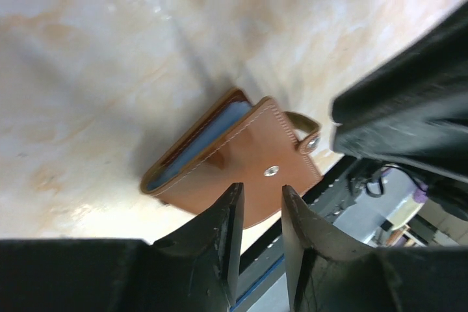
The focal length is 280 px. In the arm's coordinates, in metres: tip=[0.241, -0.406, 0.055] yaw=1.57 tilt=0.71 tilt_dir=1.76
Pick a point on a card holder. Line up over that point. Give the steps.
Card holder: pixel (240, 156)
Spot straight below the gripper: (240, 173)
Gap right in the picture: about 0.001 m
Gap up in the picture: about 0.013 m
Picture right, in the arm's axes = (cos(yaw), sin(yaw)) = (cos(1.57), sin(1.57)) = (0.001, 1.000)
Picture up, in the arm's axes = (-sin(yaw), cos(yaw)) = (-1.000, 0.001)
Move = gap right * picture right + gap up * picture up = 0.001 * (0.001, 1.000) + 0.013 * (-1.000, 0.001) = (-0.013, 0.001) m
Goal = tip + move = (0.241, -0.406) + (-0.013, 0.001) = (0.228, -0.405) m
Length of the move = sqrt((-0.013)^2 + 0.001^2) = 0.013 m
Already lined up (within 0.02 m)? 0.013 < 0.02, so yes
